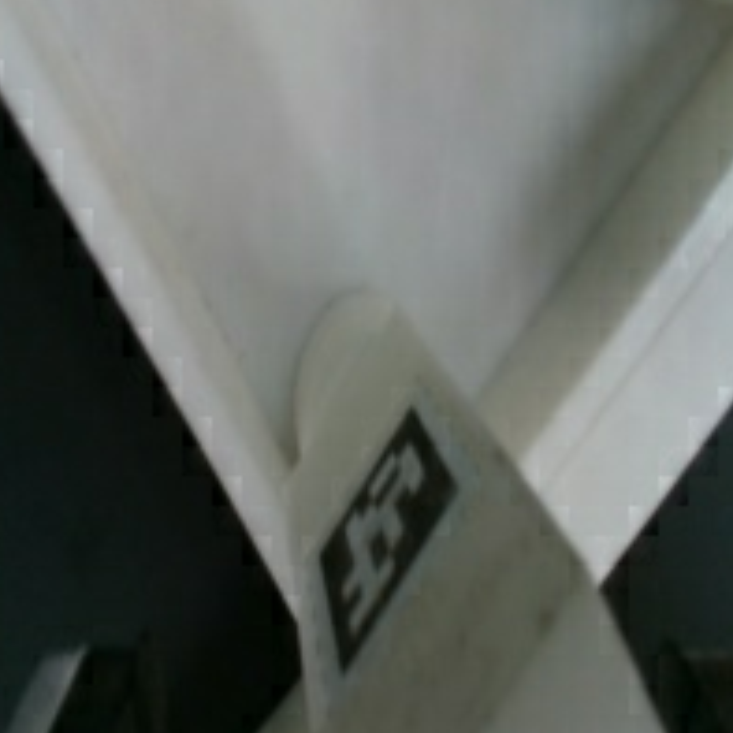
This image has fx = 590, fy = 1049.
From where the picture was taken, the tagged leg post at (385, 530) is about 8.3 cm away.
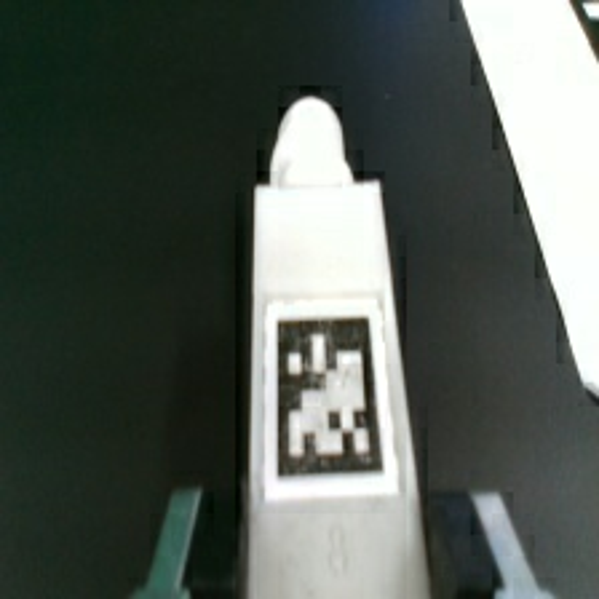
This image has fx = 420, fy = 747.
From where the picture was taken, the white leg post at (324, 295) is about 7.7 cm away.
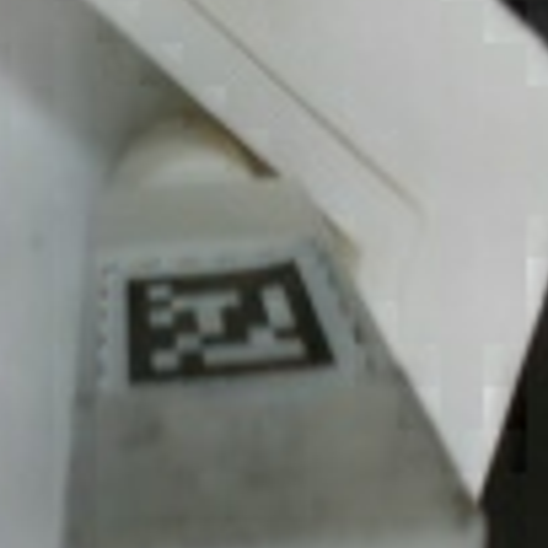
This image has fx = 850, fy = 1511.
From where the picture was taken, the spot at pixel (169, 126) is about 14.4 cm away.
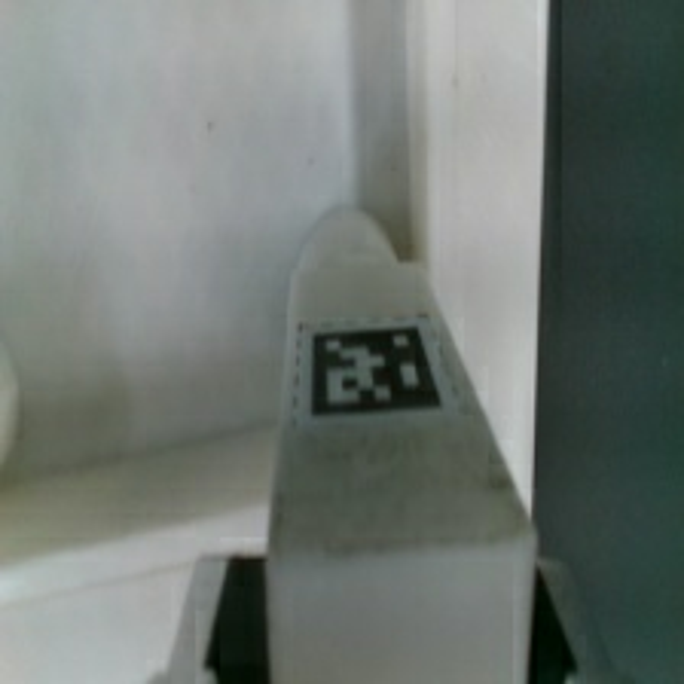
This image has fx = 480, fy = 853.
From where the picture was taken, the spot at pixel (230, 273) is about 14.1 cm away.
